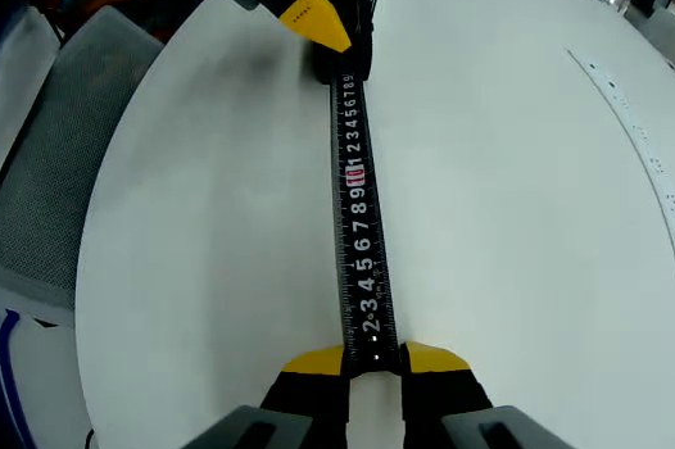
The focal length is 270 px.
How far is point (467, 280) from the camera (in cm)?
13.9
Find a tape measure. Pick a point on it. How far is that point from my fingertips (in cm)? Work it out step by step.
Where the fingertips would meet: pixel (386, 341), depth ~ 12.5 cm
Tape measure: pixel (366, 304), depth ~ 11.8 cm
Ahead = object depth - fingertip depth = 11.8 - 12.5 = -0.7 cm
Right of the fingertips ~ -0.9 cm
Down from the fingertips ~ -2.3 cm
Straight-line distance = sqrt(ahead**2 + right**2 + down**2) = sqrt((-0.7)**2 + (-0.9)**2 + (-2.3)**2) = 2.6 cm
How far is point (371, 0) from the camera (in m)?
0.144
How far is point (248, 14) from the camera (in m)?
0.271
